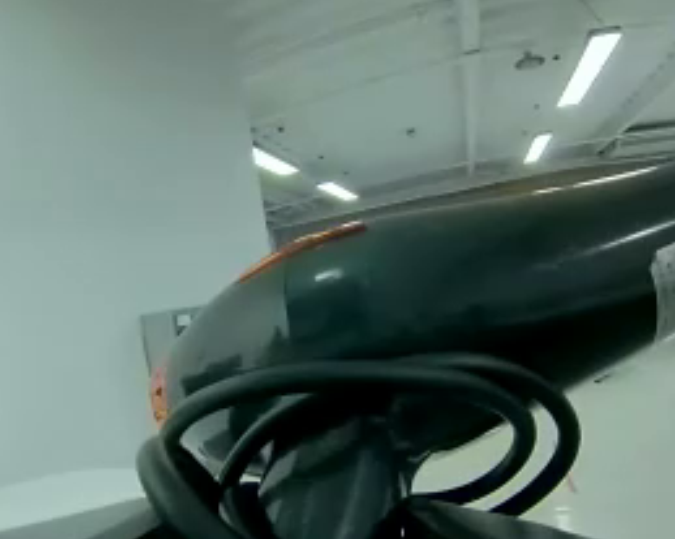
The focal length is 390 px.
Pixel x=89, y=272 sits 98 centimeters from the camera.
The z-distance from the camera to pixel x=454, y=149 is 503 centimeters.
Of pixel x=535, y=154 and pixel x=118, y=27, the camera is farther from pixel x=535, y=154.
In camera coordinates, pixel x=243, y=248 has a depth of 180 centimeters.
Depth-wise, of pixel x=514, y=149 and pixel x=314, y=126, the nearer is pixel x=314, y=126.
The segment joining pixel x=118, y=27 and pixel x=314, y=126 has a length of 263 centimeters.
